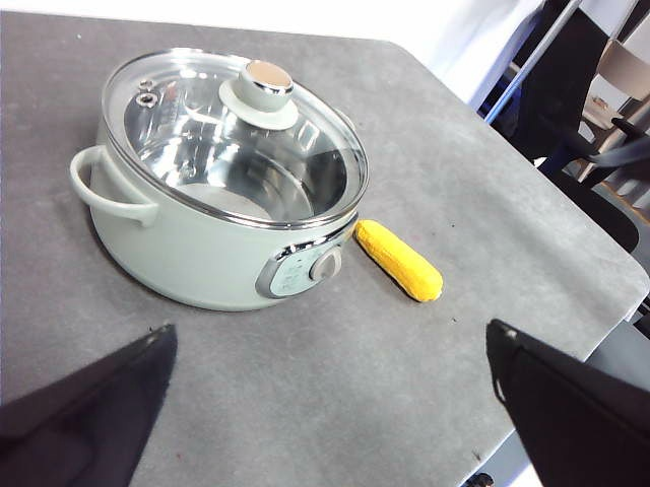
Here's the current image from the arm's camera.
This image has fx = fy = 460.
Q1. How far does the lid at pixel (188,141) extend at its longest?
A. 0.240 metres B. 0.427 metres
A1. A

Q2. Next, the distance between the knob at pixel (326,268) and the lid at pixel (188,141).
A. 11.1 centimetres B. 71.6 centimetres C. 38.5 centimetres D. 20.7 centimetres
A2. D

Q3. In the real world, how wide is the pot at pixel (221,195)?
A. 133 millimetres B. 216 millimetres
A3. B

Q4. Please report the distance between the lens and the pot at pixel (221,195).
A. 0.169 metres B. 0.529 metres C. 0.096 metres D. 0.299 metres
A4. B

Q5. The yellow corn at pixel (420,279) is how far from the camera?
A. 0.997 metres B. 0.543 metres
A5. B

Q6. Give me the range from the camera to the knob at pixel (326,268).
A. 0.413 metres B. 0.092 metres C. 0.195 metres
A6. A

